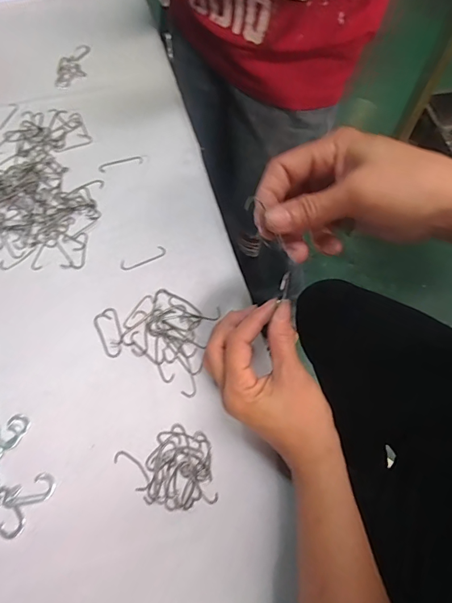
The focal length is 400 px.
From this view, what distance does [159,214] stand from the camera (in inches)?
16.60

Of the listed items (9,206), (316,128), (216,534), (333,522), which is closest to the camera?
(333,522)

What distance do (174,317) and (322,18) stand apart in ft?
1.37

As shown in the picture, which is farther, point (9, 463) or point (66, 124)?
point (66, 124)

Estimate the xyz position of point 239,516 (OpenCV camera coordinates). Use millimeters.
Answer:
(10, 161, 298)

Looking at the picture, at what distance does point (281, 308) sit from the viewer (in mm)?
294

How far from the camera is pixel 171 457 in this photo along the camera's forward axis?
0.32 metres

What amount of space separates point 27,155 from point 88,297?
19.8 centimetres

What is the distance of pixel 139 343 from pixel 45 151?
0.851ft

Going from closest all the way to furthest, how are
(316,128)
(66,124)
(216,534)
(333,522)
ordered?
(333,522) < (216,534) < (66,124) < (316,128)

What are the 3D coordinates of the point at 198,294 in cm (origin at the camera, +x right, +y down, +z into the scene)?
(-2.6, -0.7, 37.9)

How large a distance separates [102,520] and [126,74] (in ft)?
1.65

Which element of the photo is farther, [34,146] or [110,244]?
[34,146]

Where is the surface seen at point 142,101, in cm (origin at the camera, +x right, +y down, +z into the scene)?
(-10.2, -24.4, 48.6)

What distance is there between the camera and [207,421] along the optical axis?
12.98 inches

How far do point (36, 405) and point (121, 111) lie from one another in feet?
1.15

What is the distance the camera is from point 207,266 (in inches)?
15.46

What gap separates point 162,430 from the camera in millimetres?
326

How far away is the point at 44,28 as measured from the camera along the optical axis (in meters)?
0.54

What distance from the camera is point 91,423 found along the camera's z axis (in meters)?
0.33

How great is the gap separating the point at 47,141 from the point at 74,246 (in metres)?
0.15

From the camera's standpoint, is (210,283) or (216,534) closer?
(216,534)

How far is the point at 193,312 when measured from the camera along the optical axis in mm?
370
